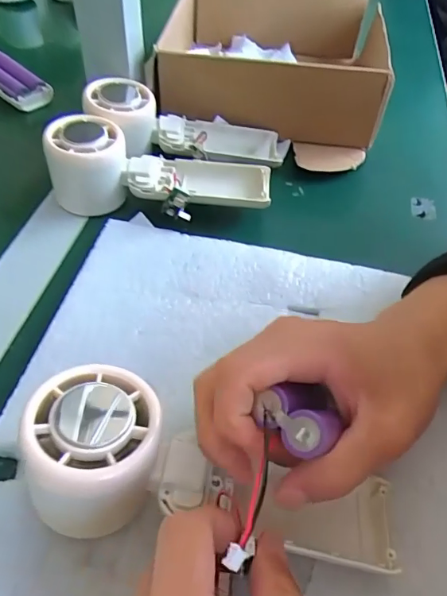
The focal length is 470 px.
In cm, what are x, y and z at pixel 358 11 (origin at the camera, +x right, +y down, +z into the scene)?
(15.5, -32.9, 54.3)

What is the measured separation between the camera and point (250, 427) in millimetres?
182

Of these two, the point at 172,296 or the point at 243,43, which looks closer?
the point at 172,296

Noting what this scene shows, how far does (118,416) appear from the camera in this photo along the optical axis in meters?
0.195

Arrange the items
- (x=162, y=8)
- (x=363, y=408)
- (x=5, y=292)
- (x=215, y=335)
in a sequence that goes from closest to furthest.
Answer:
1. (x=363, y=408)
2. (x=215, y=335)
3. (x=5, y=292)
4. (x=162, y=8)

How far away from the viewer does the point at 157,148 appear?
1.329 ft

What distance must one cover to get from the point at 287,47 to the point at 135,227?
1.071 ft

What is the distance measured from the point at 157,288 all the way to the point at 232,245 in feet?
0.208

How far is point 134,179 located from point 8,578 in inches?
10.10

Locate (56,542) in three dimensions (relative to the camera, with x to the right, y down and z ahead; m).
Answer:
(-0.074, 0.108, 0.210)

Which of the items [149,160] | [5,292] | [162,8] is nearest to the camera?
[5,292]

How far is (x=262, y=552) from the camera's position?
0.178 m

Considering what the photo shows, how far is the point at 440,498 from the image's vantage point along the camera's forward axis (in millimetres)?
230

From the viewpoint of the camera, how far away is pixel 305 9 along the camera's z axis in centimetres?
54.8

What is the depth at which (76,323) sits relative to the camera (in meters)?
0.285

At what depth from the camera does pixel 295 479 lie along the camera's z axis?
0.191 metres

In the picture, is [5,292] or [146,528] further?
[5,292]

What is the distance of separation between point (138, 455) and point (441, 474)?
0.508 feet

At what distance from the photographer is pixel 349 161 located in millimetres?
421

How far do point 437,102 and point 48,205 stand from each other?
1.857 feet

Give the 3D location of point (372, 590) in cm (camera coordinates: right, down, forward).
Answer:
(6.5, 12.7, 20.5)

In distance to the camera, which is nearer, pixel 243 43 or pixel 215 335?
pixel 215 335

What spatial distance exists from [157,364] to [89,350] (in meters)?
0.040
